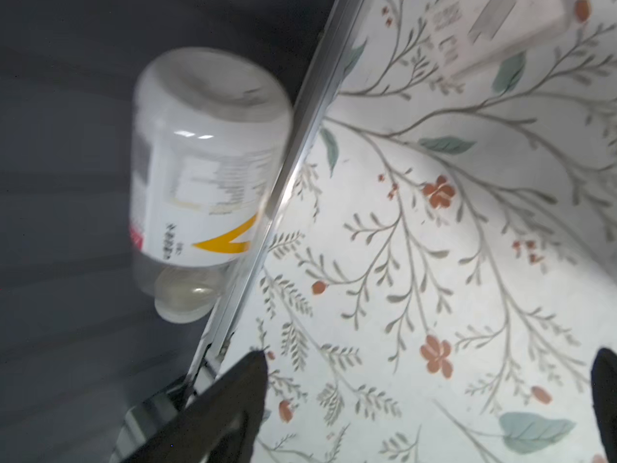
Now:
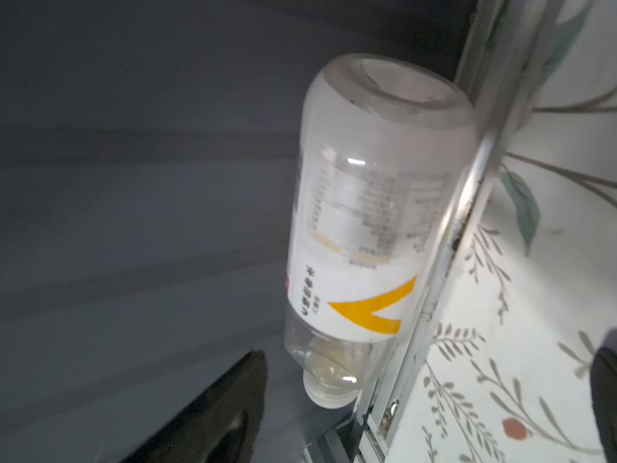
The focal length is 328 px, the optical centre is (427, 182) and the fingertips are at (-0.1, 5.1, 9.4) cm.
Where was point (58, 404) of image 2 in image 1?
out of view
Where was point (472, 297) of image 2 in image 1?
[298, 210]
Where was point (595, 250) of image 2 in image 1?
[362, 168]
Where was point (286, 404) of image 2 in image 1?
[102, 358]
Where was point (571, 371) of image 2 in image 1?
[350, 238]
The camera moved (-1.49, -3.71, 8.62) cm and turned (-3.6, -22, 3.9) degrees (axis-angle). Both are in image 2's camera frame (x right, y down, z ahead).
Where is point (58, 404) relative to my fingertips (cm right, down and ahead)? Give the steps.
In image 1: out of view, so can't triangulate
Estimated depth ≈ 13.6 cm
Right of the camera ≈ -15.3 cm
Down from the camera ≈ 8.6 cm
Offset = (right, down, depth) - fingertips = (-15.3, 8.6, 13.6) - (-0.1, 5.1, 9.4) = (-15.2, 3.5, 4.2) cm
Between the fingers? no
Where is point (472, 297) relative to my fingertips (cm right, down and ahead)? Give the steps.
In image 1: (298, 210)
Lens distortion: small
With the camera's turn undone = (298, 210) rotated by (3.6, 22, -3.9) degrees = (432, 192)
Parallax in y = 192 - 297 = -105 px
Pixels from centre = 192 - 182 = 10 px
Depth = (focal length * move down - pixels from centre * move ahead) / parallax = (328 * (-3.71) - 10 * 8.62) / (-105) = (-1216.88 - 86.2) / (-105) = -1303.08 / (-105) = 12.4 cm
Right of the camera ≈ 1.7 cm
Down from the camera ≈ 4.1 cm
Offset = (right, down, depth) - fingertips = (1.7, 4.1, 12.4) - (-0.1, 5.1, 9.4) = (1.8, -1.0, 3.0) cm
Between the fingers? no
